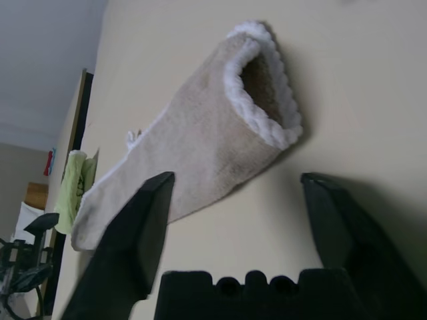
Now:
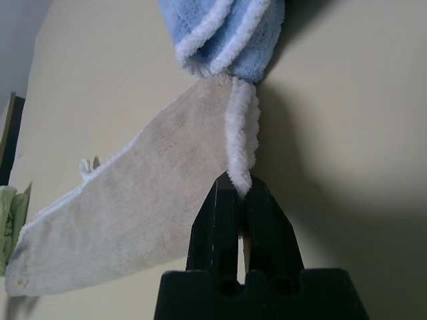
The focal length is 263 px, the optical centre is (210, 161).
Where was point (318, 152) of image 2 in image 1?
[322, 110]
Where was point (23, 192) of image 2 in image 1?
[91, 157]
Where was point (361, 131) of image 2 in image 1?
[365, 86]
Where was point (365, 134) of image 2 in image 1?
[369, 88]
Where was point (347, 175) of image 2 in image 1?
[345, 132]
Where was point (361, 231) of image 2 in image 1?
[351, 188]
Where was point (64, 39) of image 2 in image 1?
[124, 19]
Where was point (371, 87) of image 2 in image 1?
[381, 36]
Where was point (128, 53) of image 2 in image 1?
[171, 26]
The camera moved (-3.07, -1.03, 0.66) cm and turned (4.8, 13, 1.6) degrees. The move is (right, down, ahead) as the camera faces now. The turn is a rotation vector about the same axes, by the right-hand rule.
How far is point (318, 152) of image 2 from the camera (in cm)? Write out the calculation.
Match in image 1: (322, 110)
Lens distortion: small
Without the rotation = (322, 110) rotated by (-4.8, -13, -1.6) degrees = (255, 133)
Parallax in x = 255 − 318 = -63 px
Pixels from centre = 255 − 210 = 45 px
Depth = (focal length × move right − pixels from centre × move ahead) ÷ parallax = (263 × (-3.07) − 45 × 0.66) ÷ (-63) = (-807.41 − 29.7) ÷ (-63) = -837.11 ÷ (-63) = 13.3 cm
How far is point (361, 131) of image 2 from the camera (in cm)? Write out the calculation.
Match in image 1: (365, 86)
Lens distortion: small
Without the rotation = (365, 86) rotated by (-4.8, -13, -1.6) degrees = (289, 112)
Parallax in x = 289 − 361 = -72 px
Pixels from centre = 289 − 210 = 79 px
Depth = (focal length × move right − pixels from centre × move ahead) ÷ parallax = (263 × (-3.07) − 79 × 0.66) ÷ (-72) = (-807.41 − 52.14) ÷ (-72) = -859.55 ÷ (-72) = 11.9 cm
